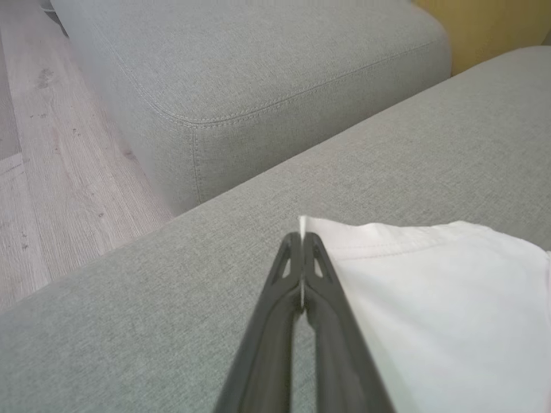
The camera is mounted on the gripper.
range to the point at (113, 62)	42 centimeters
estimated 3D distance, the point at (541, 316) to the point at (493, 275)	3 centimeters
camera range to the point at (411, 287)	14 centimeters
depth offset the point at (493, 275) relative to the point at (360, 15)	-32 centimeters
